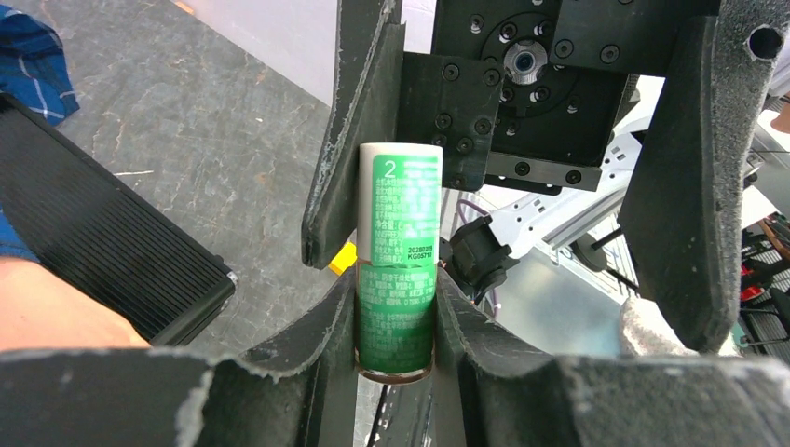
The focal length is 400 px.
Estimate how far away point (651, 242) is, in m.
0.114
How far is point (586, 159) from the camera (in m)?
0.162
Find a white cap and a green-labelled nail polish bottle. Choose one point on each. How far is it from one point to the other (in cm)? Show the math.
White cap: at (401, 177), depth: about 9.6 cm
Green-labelled nail polish bottle: at (398, 279), depth: about 10.3 cm
Difference across the image: about 2.5 cm
Depth difference = 10.3 - 9.6 = 0.7 cm
Straight-line distance = sqrt(difference across the image^2 + depth difference^2) = sqrt(2.5^2 + 0.7^2) = 2.6 cm
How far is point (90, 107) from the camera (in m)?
0.492
